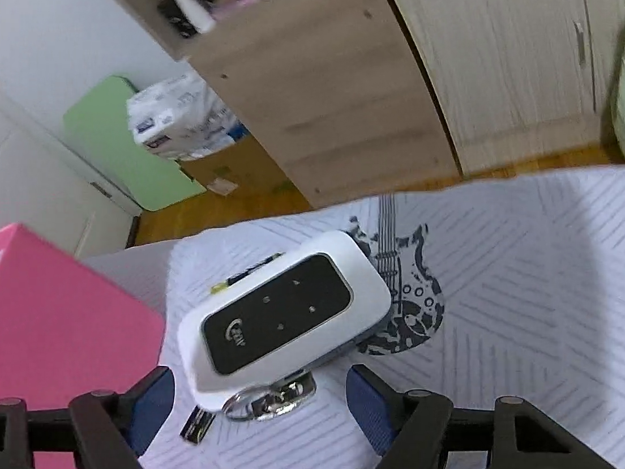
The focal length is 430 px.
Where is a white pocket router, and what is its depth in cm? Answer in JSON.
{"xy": [306, 307], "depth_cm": 18.1}
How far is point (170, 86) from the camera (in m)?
1.10
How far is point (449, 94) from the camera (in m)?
0.78
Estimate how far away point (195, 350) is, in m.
0.19
